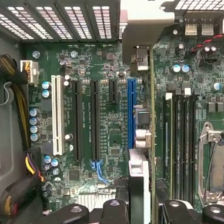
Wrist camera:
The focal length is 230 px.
What depth does the camera see the green motherboard located at column 91, row 60 at?

262 mm

I'd like the distance from the camera to the point at column 16, row 61.

253 mm

which is nearer, the point at column 78, row 125 or the point at column 217, row 222

the point at column 217, row 222

Does the gap between the lens and the point at column 217, row 26 exceed 400 mm?

no

Which is closer: the point at column 44, row 197, the point at column 92, row 2?

the point at column 92, row 2

